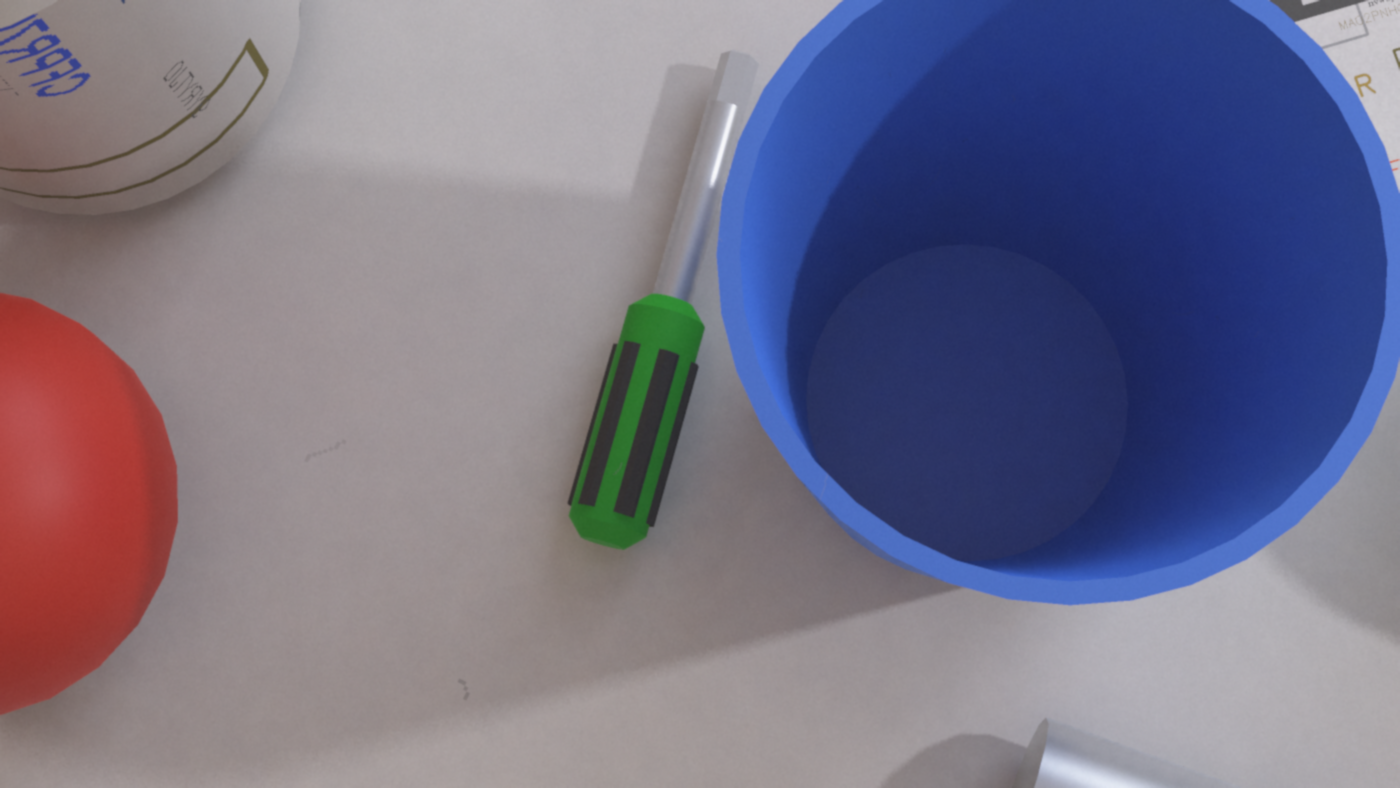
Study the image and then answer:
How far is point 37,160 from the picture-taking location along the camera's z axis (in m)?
0.364

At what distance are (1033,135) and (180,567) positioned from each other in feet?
0.542

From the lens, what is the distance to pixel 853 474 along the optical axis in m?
0.392

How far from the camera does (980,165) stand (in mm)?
364

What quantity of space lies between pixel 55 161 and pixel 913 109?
14.0cm

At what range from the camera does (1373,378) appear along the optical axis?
28.6cm

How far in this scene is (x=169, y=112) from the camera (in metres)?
0.365

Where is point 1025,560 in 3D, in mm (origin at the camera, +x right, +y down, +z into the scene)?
(53, 27, 365)

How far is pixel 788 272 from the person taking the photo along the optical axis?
0.342m

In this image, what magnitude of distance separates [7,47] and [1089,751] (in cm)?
20.0

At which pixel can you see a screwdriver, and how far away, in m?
(659, 343), 0.385 m

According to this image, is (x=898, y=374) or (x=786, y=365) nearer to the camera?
(x=786, y=365)

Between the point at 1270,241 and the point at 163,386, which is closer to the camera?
the point at 1270,241

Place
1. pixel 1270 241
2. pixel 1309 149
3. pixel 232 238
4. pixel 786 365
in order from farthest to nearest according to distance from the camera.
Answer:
pixel 232 238
pixel 786 365
pixel 1270 241
pixel 1309 149

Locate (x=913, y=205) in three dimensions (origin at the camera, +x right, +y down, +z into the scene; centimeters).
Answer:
(3.6, -3.2, 37.6)

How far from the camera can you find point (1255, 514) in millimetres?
288

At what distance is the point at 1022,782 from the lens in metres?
0.376
